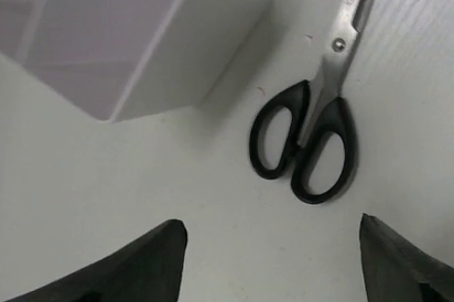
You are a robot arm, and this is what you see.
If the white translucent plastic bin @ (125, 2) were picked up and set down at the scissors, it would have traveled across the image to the right.
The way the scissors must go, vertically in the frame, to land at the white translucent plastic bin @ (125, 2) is up.
